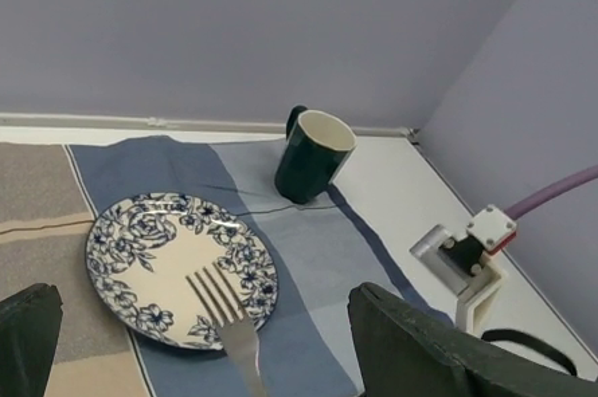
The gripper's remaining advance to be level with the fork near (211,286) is 238 mm.
